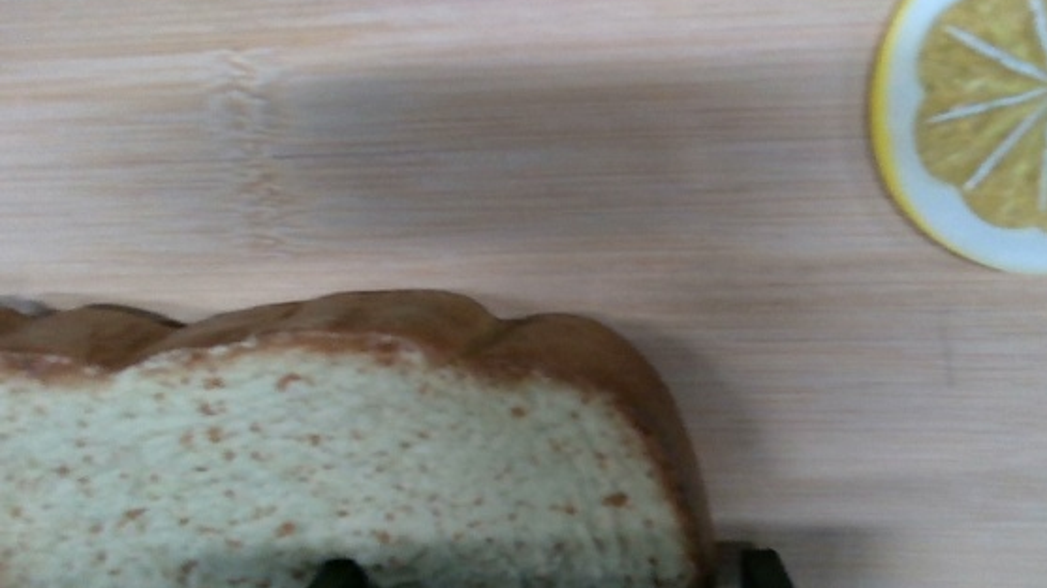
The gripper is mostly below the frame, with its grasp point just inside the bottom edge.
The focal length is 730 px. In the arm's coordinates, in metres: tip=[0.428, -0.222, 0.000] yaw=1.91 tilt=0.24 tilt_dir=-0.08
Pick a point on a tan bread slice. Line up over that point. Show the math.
Tan bread slice: at (499, 466)
Going straight down, the gripper lands at: (557, 569)
Offset right in the image ≈ -0.004 m
Offset up in the image ≈ 0.043 m
Image right, in the arm's axes = (cos(yaw), sin(yaw)) = (cos(1.91), sin(1.91)) = (-0.333, 0.943)
Image up, in the arm's axes = (-sin(yaw), cos(yaw)) = (-0.943, -0.333)
Move = offset right * image right + offset up * image up = -0.004 * (-0.333, 0.943) + 0.043 * (-0.943, -0.333) = (-0.039, -0.018) m
Goal = tip + move = (0.428, -0.222) + (-0.039, -0.018) = (0.389, -0.240) m
Distance to move = sqrt((-0.039)^2 + (-0.018)^2) = 0.043 m
Lined up before moving (within 0.02 m)? 0.043 >= 0.02, so no
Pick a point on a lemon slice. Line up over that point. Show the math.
Lemon slice: at (1038, 100)
Going straight down, the gripper lands at: (557, 569)
Offset right in the image ≈ 0.081 m
Offset up in the image ≈ 0.103 m
Image right, in the arm's axes = (cos(yaw), sin(yaw)) = (cos(1.91), sin(1.91)) = (-0.333, 0.943)
Image up, in the arm's axes = (-sin(yaw), cos(yaw)) = (-0.943, -0.333)
Move = offset right * image right + offset up * image up = 0.081 * (-0.333, 0.943) + 0.103 * (-0.943, -0.333) = (-0.124, 0.042) m
Goal = tip + move = (0.428, -0.222) + (-0.124, 0.042) = (0.304, -0.180) m
Distance to move = sqrt((-0.124)^2 + 0.042^2) = 0.131 m
Lined up before moving (within 0.02 m)? 0.131 >= 0.02, so no
